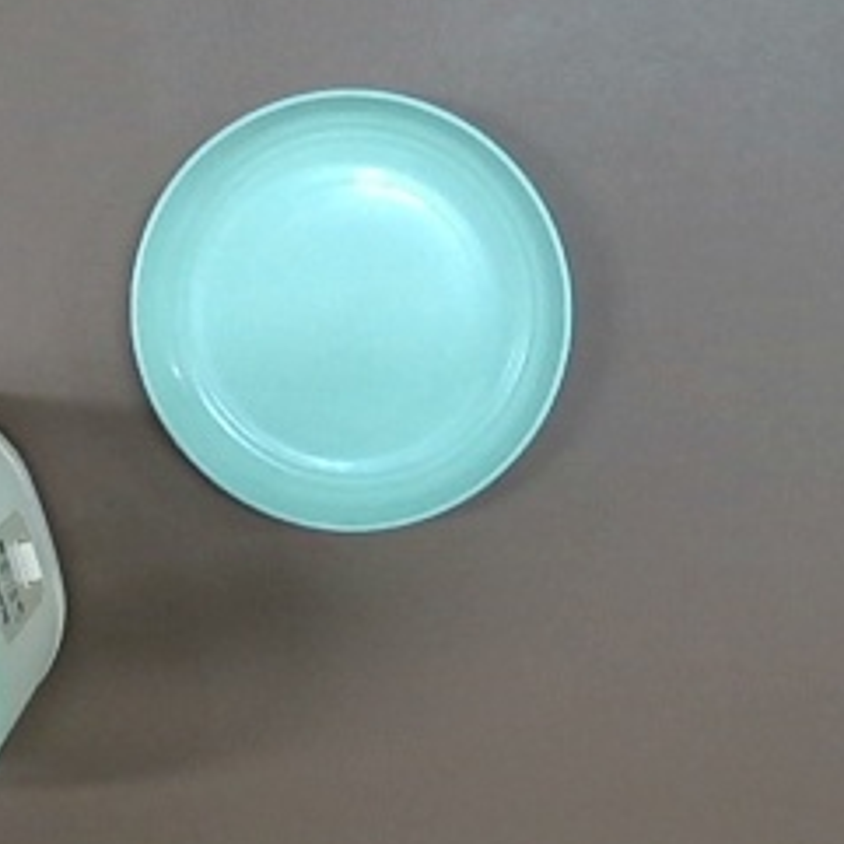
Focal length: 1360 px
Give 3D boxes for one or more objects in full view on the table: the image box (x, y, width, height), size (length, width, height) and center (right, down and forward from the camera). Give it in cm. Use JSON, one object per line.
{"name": "turquoise plate", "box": [133, 91, 438, 441], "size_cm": [19.3, 19.2, 1.9], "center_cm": [-3.3, -4.8, 62.4]}

